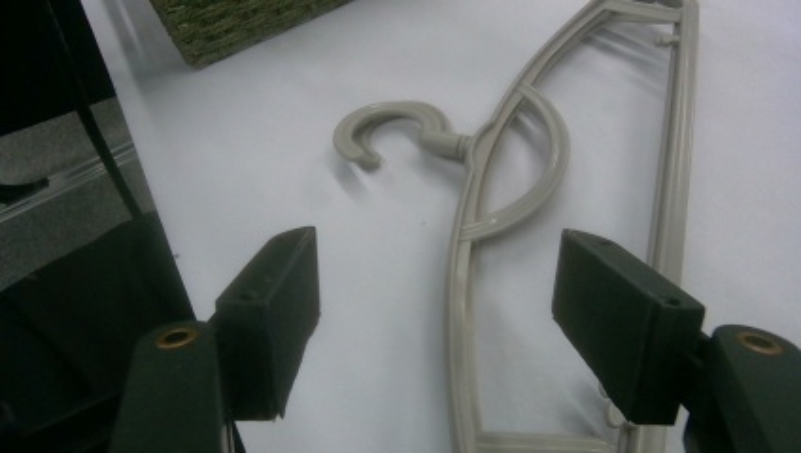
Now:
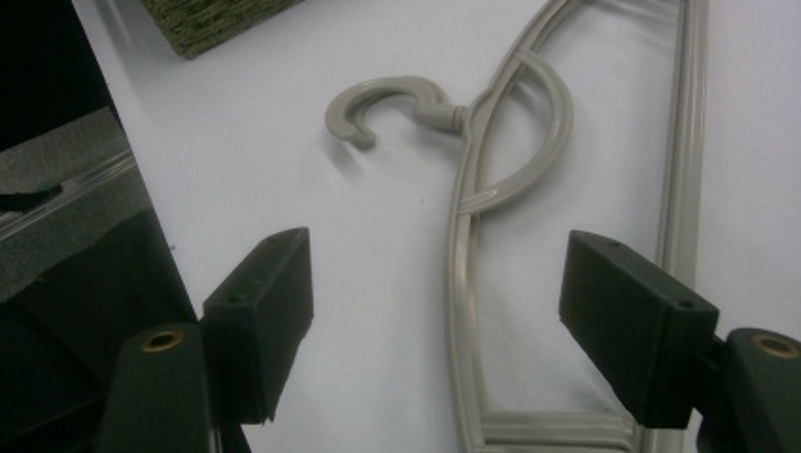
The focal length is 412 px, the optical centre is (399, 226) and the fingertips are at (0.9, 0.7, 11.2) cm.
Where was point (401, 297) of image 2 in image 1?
[401, 316]
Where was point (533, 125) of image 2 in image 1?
[532, 157]
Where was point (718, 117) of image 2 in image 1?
[703, 160]
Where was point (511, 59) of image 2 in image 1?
[513, 93]
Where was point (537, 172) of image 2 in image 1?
[534, 203]
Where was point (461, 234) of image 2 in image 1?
[462, 259]
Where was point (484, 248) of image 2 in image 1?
[482, 273]
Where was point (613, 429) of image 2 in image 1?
[598, 451]
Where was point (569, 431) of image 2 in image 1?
[558, 450]
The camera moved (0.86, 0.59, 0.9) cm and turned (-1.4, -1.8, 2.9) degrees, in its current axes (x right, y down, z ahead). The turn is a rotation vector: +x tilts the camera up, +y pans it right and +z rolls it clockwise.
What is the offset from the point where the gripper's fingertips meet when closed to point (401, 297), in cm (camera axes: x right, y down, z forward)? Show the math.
Match in image 1: (401, 316)
Lens distortion: small
Corrected for the turn = (401, 316) rotated by (1.4, 1.8, -2.9) degrees = (418, 305)
Parallax in x = 418 - 401 = 17 px
Pixels from centre = 418 - 399 = 19 px
Depth = (focal length * move right - pixels from centre * move ahead) / parallax = (412 * 0.86 - 19 * 0.9) / 17 = (354.32 - 17.1) / 17 = 337.22 / 17 = 19.8 cm
Right of the camera = (x - centre x) * depth / focal length = (401 - 399) * 19.8 / 412 = 0.1 cm
Down from the camera = (y - centre y) * depth / focal length = (297 - 226) * 19.8 / 412 = 3.4 cm
From the fingertips = (right, down, depth) - fingertips = (0.1, 3.4, 19.8) - (0.9, 0.7, 11.2) = (-0.8, 2.7, 8.6) cm
If I closed now, would that point be between the fingertips? no
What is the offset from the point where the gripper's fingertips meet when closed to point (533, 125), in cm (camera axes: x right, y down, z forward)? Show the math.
Match in image 1: (532, 157)
Lens distortion: small
Corrected for the turn = (532, 157) rotated by (1.4, 1.8, -2.9) degrees = (543, 139)
Parallax in y = 139 - 125 = 14 px
Pixels from centre = 139 - 226 = -87 px
Depth = (focal length * move down - pixels from centre * move ahead) / parallax = (412 * 0.59 - (-87) * 0.9) / 14 = (243.08 - (-78.3)) / 14 = 321.38 / 14 = 23.0 cm
Right of the camera = (x - centre x) * depth / focal length = (533 - 399) * 23.0 / 412 = 7.5 cm
Down from the camera = (y - centre y) * depth / focal length = (125 - 226) * 23.0 / 412 = -5.6 cm
From the fingertips = (right, down, depth) - fingertips = (7.5, -5.6, 23.0) - (0.9, 0.7, 11.2) = (6.6, -6.3, 11.8) cm
If I closed now, would that point be between the fingertips? no
